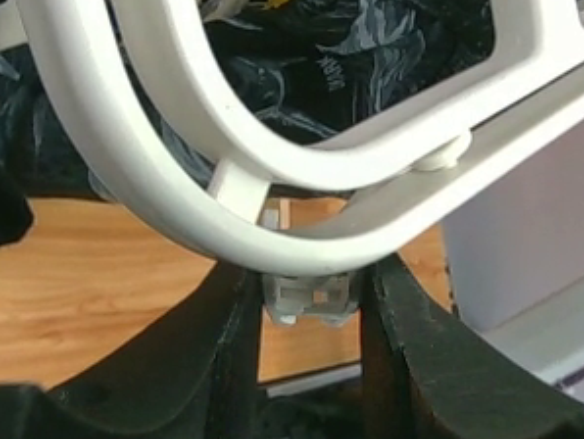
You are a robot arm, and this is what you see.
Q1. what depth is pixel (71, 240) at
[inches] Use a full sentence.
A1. Along the camera's viewing axis, pixel (71, 240) is 20.8 in out.

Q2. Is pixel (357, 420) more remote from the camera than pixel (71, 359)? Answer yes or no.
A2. yes

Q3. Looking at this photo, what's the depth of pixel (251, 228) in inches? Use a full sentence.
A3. Looking through the camera, pixel (251, 228) is about 4.2 in away.

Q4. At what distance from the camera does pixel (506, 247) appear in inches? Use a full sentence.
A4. From where the picture was taken, pixel (506, 247) is about 35.0 in away.

